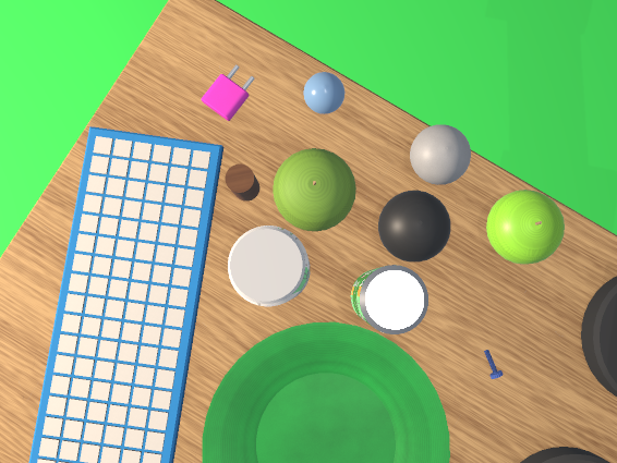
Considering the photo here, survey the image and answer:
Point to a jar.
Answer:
[268, 266]

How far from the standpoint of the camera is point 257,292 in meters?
0.471

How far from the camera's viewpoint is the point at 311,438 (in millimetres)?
603

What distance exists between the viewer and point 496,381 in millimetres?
609

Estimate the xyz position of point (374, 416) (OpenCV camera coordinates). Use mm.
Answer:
(62, 175, 604)

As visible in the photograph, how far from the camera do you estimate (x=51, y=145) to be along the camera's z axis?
1.258 meters

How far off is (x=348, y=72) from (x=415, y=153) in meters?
0.719

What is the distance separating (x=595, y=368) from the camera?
590 millimetres

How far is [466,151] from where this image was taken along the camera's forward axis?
578 mm

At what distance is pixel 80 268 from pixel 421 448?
36.1cm

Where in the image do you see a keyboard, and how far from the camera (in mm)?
[124, 327], 601 mm

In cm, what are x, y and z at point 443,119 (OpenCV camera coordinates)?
(26.6, -22.2, 125.3)

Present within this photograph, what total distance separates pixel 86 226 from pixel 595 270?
1.615 feet

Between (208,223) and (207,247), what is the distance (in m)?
0.025

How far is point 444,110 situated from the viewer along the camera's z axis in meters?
1.254

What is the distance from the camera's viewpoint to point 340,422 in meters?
0.604

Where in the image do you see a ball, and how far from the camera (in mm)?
(440, 155), 572 mm
